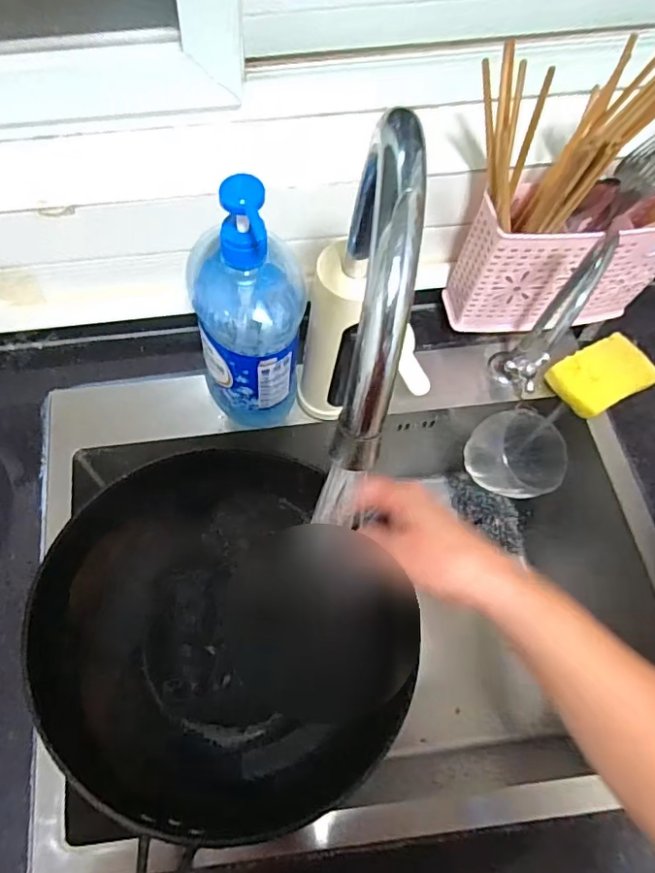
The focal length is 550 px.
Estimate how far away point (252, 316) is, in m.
0.433
